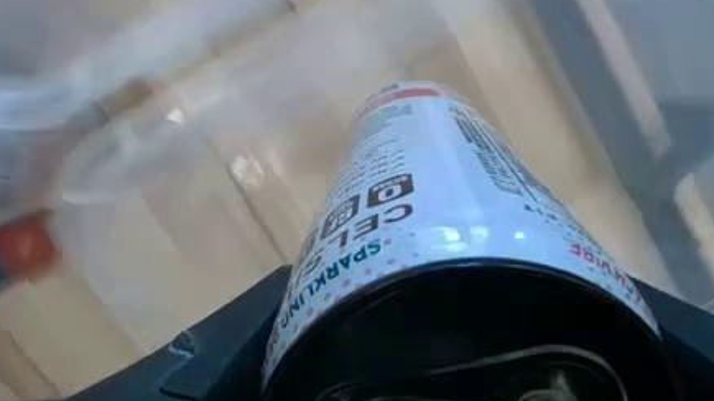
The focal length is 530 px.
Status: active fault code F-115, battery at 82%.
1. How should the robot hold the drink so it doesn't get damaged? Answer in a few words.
Grip gently, without squeezing hard.
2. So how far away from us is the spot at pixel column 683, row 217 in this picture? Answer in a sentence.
The spot at pixel column 683, row 217 sits about 13.5 inches away.
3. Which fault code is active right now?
The active fault code is F-115.
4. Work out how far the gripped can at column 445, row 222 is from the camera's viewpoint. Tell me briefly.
Somewhere near 2.8 inches.
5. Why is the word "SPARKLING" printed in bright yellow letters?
The word "SPARKLING" is actually printed in green or teal letters, not yellow.
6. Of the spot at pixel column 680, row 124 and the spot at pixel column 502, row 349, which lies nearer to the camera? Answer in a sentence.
The spot at pixel column 502, row 349 is nearer the lens.
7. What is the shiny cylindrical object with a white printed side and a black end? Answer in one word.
Can
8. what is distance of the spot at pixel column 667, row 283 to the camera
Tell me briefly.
Approximately 14.0 inches.
